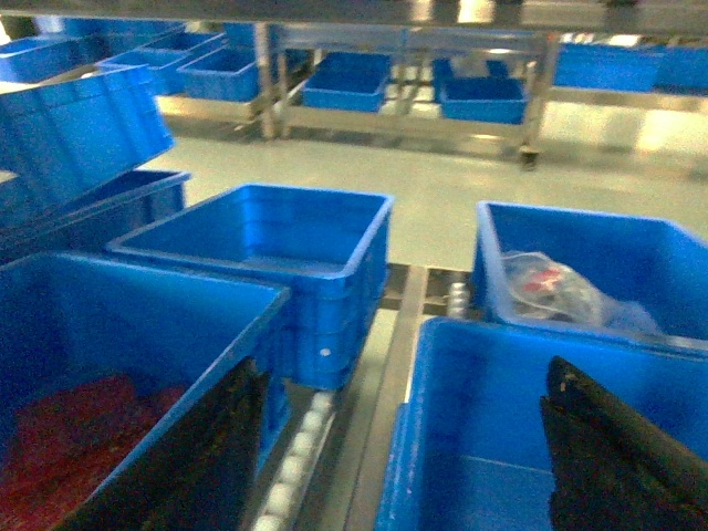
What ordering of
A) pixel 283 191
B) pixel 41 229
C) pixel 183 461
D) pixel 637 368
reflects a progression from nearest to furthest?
pixel 183 461 → pixel 637 368 → pixel 41 229 → pixel 283 191

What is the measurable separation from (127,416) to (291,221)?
20.45 inches

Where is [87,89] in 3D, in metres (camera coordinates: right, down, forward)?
(-0.459, -0.308, 0.739)

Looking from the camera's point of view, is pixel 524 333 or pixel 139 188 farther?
pixel 139 188

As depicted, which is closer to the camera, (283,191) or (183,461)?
(183,461)

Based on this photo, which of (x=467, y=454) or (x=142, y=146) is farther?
(x=142, y=146)

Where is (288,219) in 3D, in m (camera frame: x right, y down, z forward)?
(-0.160, -0.115, 0.940)

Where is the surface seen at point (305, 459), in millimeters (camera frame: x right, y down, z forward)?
(-66, 209, 502)

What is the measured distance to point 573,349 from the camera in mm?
417

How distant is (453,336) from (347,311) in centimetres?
17.3

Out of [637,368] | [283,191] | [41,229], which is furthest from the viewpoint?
[283,191]

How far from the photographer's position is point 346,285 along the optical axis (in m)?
0.528

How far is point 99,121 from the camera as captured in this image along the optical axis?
76.0 cm

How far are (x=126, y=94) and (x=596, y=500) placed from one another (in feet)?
3.135

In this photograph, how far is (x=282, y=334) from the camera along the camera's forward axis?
56.4cm

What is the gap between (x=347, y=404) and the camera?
0.652 metres

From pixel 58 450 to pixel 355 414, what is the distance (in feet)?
1.158

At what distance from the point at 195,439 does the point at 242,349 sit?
34.1 centimetres

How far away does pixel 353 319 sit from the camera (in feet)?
1.962

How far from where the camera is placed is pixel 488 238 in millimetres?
699

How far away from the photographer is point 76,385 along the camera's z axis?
1.838 feet

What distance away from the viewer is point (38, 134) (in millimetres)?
653

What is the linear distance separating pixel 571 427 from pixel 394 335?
0.668 meters
